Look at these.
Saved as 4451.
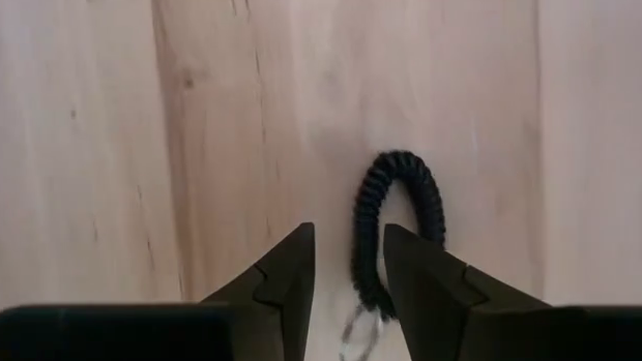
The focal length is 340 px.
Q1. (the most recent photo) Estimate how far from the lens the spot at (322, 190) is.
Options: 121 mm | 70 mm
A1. 121 mm

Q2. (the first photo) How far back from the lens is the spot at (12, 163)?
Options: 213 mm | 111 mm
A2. 111 mm

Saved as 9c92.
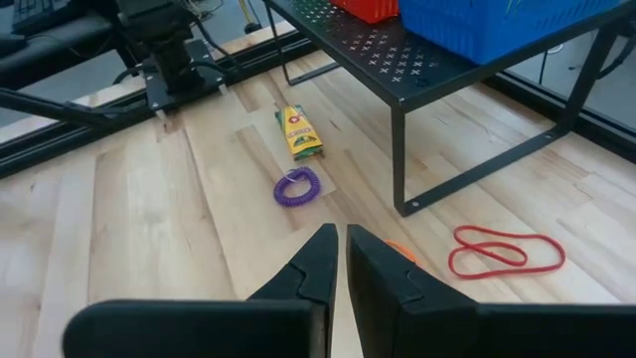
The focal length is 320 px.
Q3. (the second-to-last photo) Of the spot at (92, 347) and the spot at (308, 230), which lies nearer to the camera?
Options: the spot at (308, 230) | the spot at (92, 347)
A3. the spot at (92, 347)

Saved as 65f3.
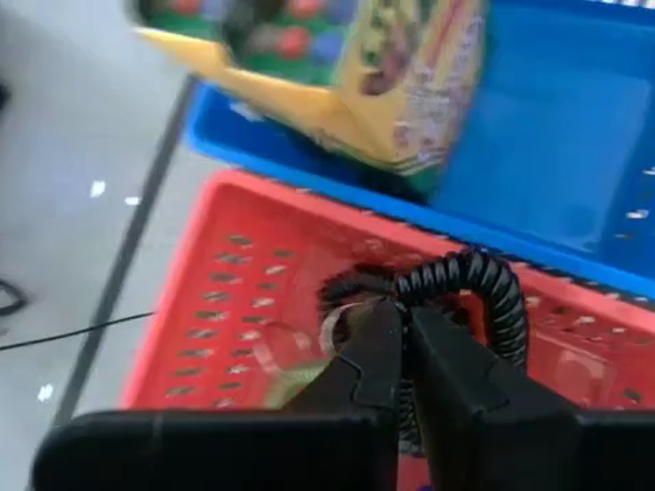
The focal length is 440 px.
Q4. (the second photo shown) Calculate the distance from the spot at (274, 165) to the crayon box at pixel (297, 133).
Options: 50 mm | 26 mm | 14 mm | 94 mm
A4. 50 mm

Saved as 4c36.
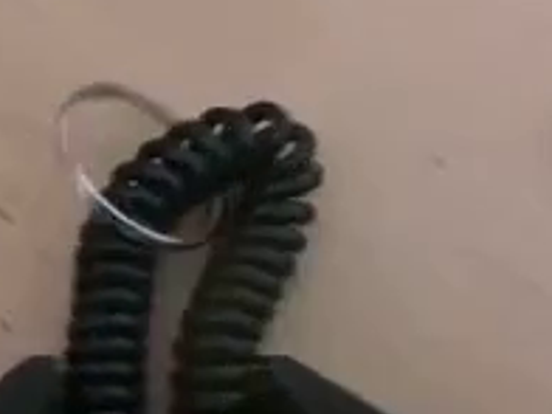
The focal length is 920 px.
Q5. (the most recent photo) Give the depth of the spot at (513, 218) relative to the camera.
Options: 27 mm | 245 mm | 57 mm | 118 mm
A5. 118 mm

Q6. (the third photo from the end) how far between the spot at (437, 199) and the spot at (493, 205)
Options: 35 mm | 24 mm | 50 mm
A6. 50 mm

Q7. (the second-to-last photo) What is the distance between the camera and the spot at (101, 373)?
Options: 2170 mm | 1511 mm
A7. 1511 mm

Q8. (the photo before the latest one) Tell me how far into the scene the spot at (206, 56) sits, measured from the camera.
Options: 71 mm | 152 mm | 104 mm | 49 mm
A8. 104 mm

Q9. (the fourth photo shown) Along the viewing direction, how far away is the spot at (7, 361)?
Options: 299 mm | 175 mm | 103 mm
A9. 103 mm

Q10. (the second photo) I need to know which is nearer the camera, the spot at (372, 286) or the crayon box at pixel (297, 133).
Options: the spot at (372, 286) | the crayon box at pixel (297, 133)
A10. the spot at (372, 286)

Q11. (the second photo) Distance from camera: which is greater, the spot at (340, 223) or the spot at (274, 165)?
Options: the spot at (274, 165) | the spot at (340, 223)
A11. the spot at (274, 165)

